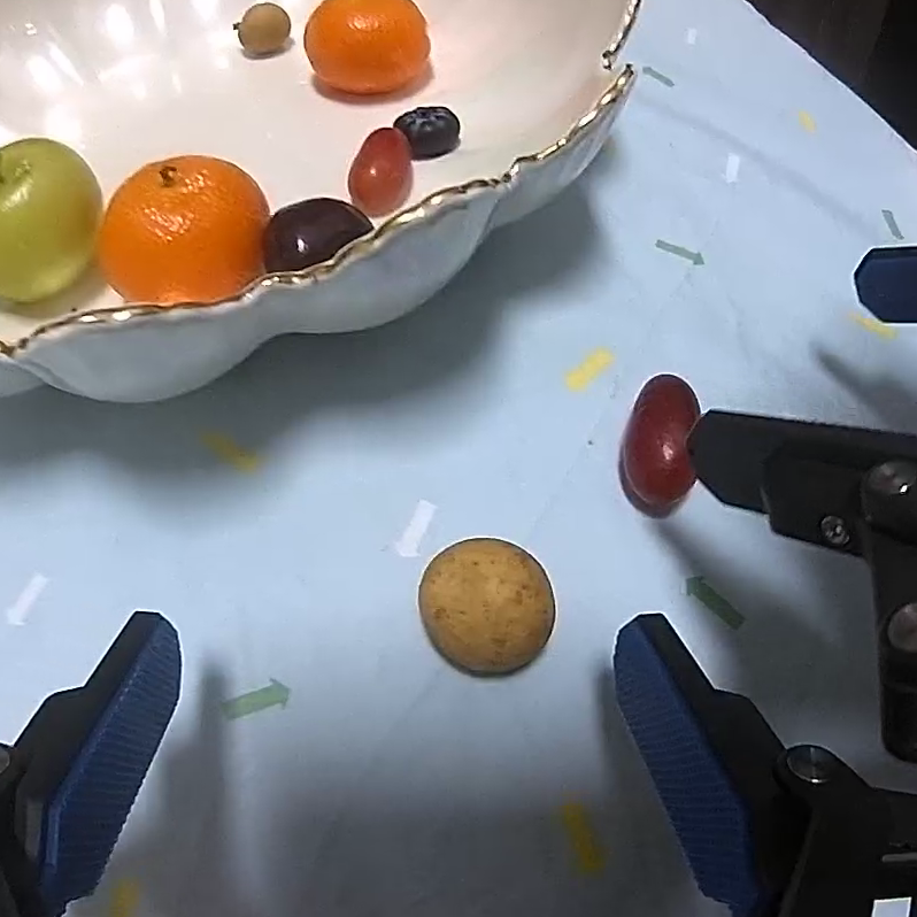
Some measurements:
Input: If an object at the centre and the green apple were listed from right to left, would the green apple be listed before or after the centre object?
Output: after
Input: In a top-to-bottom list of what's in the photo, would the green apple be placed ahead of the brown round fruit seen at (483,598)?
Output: yes
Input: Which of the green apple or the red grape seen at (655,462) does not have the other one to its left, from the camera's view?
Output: the green apple
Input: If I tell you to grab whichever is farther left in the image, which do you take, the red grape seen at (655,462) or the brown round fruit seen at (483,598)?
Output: the brown round fruit
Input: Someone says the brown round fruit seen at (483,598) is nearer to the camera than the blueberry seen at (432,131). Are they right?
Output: yes
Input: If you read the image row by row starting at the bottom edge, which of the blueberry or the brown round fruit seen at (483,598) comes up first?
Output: the brown round fruit
